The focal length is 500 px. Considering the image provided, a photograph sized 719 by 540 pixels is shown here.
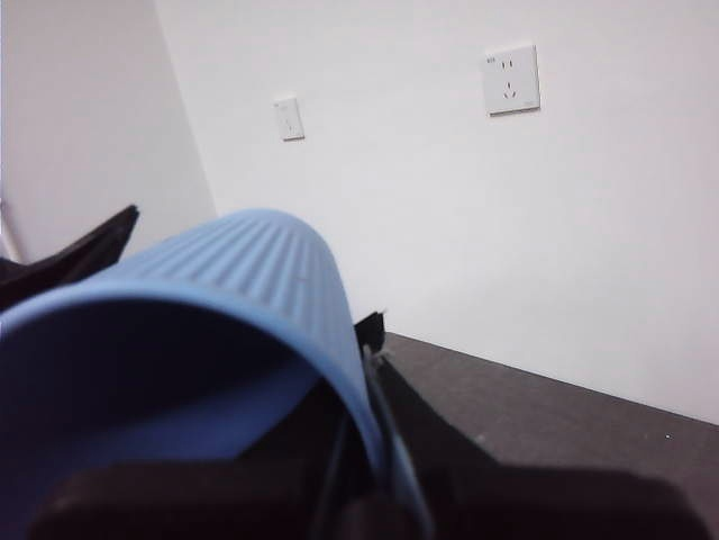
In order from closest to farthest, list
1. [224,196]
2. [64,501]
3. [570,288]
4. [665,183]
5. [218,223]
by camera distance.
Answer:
1. [64,501]
2. [218,223]
3. [665,183]
4. [570,288]
5. [224,196]

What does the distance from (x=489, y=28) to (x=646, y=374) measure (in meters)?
0.563

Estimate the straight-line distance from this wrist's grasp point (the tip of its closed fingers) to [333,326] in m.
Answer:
0.033

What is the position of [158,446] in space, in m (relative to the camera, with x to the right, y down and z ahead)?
(-0.060, 0.051, 0.146)

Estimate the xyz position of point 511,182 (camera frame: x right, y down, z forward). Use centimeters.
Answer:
(22.6, -13.5, 80.1)

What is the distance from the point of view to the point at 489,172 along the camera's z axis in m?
0.823

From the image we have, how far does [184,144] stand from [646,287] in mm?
1166

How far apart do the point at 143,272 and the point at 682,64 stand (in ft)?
2.279

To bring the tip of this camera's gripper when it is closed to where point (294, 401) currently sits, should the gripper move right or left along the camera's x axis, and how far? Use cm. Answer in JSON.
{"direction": "left", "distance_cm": 2.5}

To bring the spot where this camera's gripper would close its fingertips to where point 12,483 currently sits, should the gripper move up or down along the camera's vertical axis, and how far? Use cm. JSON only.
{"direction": "down", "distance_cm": 2.1}

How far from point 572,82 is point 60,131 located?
111.5 centimetres

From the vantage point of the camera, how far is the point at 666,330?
723 millimetres

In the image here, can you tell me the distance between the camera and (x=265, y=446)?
0.276 feet

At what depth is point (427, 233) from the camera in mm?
955

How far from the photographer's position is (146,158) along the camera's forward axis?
1.323 meters

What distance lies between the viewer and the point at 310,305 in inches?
4.07

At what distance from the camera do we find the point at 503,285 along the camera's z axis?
34.75 inches

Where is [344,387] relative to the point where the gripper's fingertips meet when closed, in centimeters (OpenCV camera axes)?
(-0.4, -0.5, -4.5)

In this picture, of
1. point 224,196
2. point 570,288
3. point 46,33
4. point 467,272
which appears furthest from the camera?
point 224,196

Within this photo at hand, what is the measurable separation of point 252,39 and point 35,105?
0.524 m

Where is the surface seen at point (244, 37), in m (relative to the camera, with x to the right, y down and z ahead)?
(-0.268, -0.498, 1.099)

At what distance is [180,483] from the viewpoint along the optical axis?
0.055 meters

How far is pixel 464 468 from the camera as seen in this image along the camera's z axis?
0.061 metres

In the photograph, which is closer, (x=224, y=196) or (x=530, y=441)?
(x=530, y=441)

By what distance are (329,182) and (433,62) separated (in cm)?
36.1

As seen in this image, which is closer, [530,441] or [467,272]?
[530,441]

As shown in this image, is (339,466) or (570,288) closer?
(339,466)
